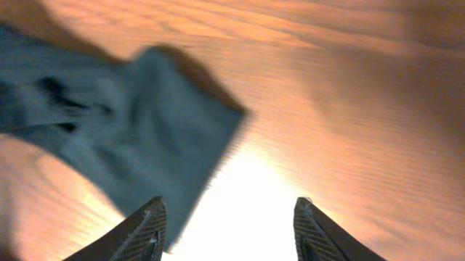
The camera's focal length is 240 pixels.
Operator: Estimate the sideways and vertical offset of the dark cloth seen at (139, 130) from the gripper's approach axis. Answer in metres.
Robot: left by 0.117 meters and down by 0.054 meters
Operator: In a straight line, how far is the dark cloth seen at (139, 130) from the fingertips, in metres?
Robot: 0.238 meters
